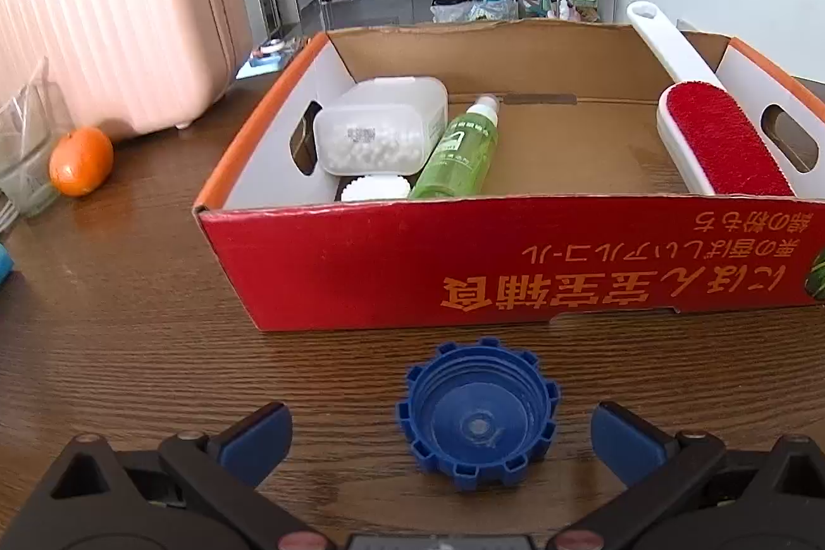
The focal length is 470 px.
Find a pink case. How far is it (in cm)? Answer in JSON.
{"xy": [130, 0], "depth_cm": 27.0}
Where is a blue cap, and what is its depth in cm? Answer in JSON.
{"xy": [475, 415], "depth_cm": 16.0}
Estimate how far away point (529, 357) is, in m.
0.17
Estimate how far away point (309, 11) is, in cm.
363.0
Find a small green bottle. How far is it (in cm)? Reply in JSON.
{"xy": [457, 166], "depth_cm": 23.4}
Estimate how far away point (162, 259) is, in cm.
25.3
